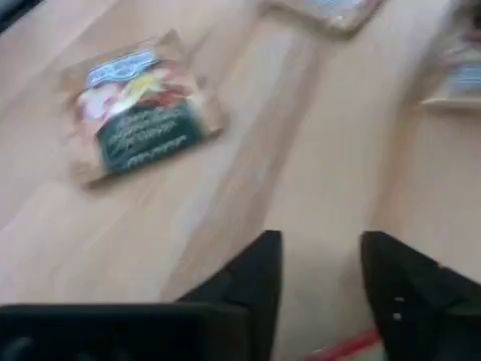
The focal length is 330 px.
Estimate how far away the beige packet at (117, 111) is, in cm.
14.5
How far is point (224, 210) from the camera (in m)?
0.12
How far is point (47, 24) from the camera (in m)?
0.19
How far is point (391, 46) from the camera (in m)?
0.17
